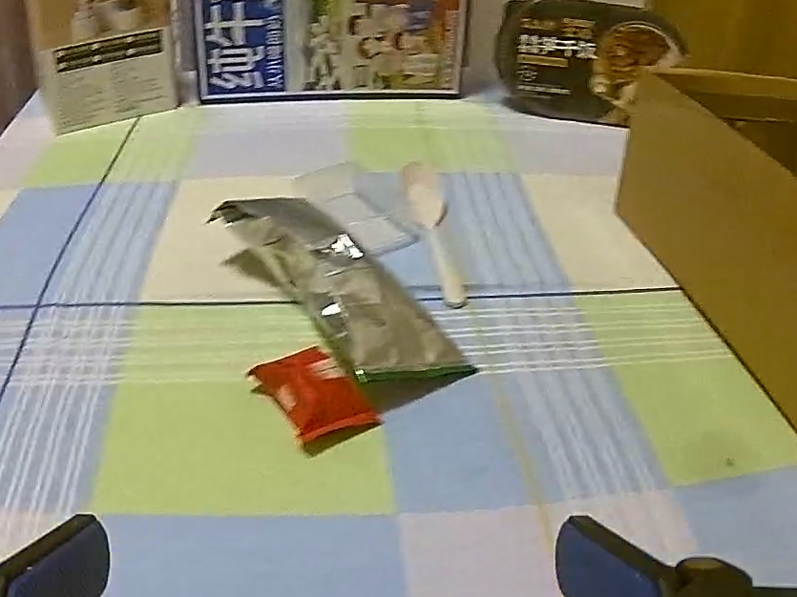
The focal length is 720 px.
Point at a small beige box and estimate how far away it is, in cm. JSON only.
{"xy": [100, 30], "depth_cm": 60.8}
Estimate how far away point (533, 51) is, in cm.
66.2
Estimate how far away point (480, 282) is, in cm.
47.2
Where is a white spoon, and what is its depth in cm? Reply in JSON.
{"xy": [434, 226], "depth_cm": 51.9}
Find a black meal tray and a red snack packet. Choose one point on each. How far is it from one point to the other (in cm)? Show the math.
Black meal tray: at (587, 50), depth ~ 65.3 cm
Red snack packet: at (315, 398), depth ~ 36.1 cm
Offset in the image plane ~ 42.7 cm
Depth offset = 65.3 - 36.1 = 29.2 cm
Distance = sqrt(offset in the image plane**2 + depth offset**2) = sqrt(42.7**2 + 29.2**2) = 51.7 cm
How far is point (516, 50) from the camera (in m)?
0.664
